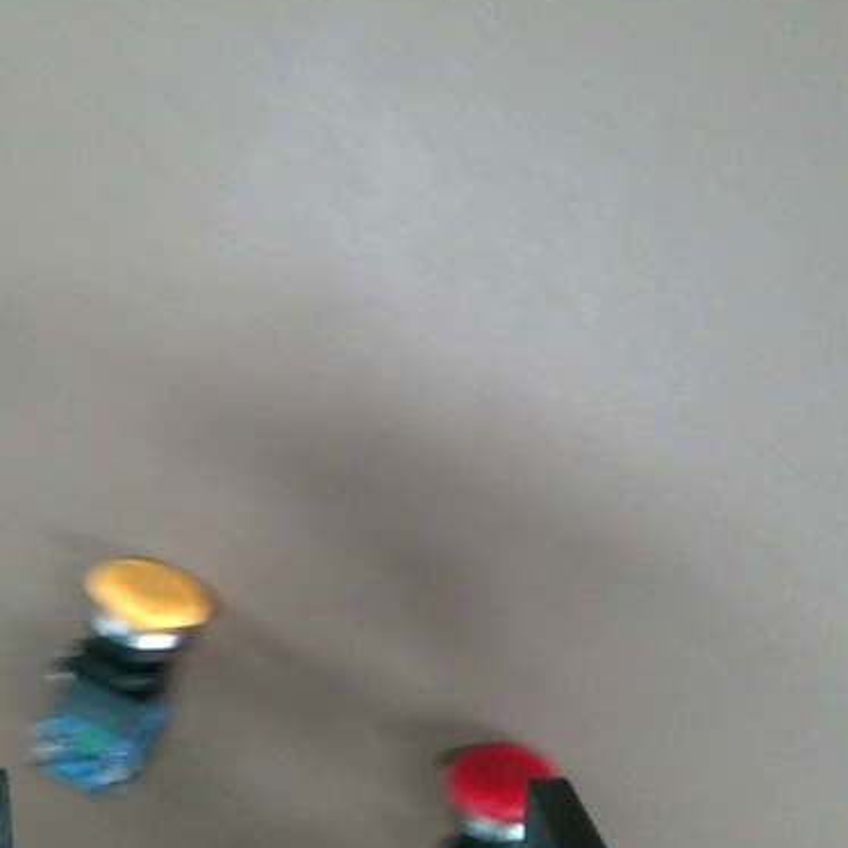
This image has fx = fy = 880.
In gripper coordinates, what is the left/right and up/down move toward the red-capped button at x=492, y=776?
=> 0.068 m to the right, 0.061 m down
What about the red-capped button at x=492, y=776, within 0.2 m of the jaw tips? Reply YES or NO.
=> YES
